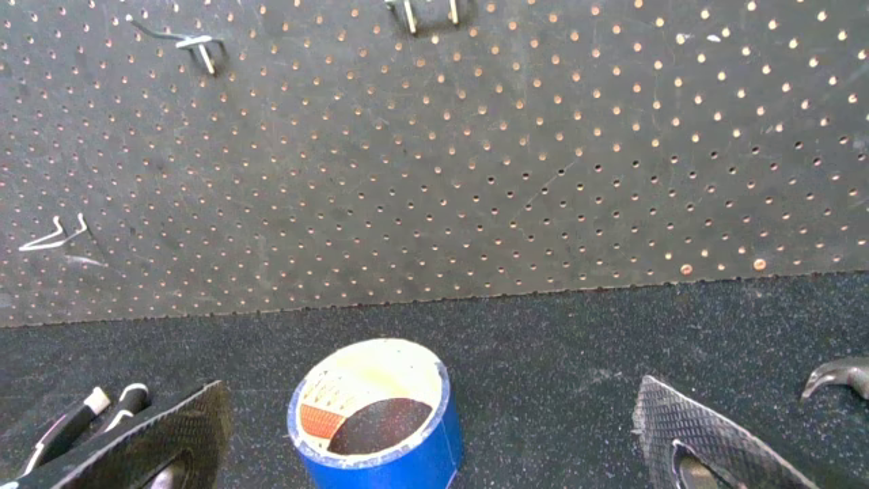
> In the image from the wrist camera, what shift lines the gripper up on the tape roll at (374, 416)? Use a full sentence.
Aiming the tool tip at the tape roll at (374, 416) without moving forward requires 1.6 in left and 6.3 in down.
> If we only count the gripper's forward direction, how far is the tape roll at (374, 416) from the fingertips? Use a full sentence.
In the gripper's forward direction, the gap from the tips to the tape roll at (374, 416) measures 5.1 in.
